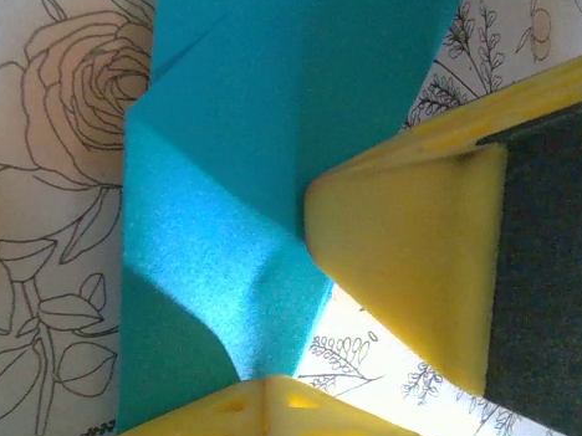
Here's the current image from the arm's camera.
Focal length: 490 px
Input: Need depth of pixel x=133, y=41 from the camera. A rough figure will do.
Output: 7 centimeters
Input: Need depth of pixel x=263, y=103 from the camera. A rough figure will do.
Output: 8 centimeters
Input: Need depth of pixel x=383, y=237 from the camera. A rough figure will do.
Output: 7 centimeters
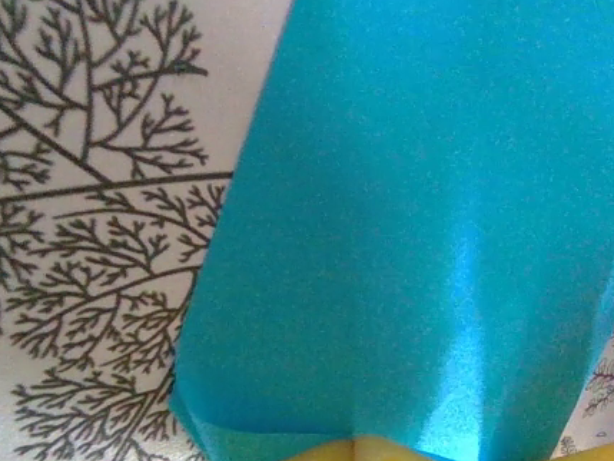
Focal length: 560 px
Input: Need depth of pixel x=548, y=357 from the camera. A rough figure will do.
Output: 11 centimeters
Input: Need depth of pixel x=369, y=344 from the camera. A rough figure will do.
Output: 9 centimeters
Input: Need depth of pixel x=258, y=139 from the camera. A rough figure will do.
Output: 7 centimeters
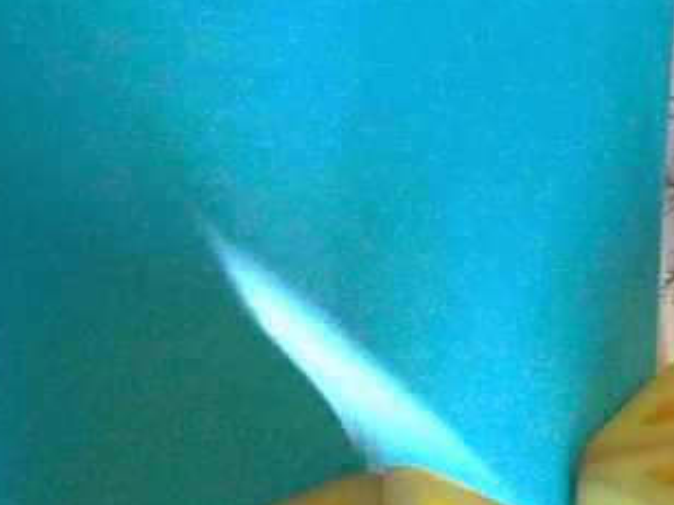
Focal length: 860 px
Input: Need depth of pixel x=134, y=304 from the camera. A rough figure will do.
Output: 7 centimeters
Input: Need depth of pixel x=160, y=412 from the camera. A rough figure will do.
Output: 7 centimeters
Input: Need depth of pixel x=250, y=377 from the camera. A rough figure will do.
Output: 8 centimeters
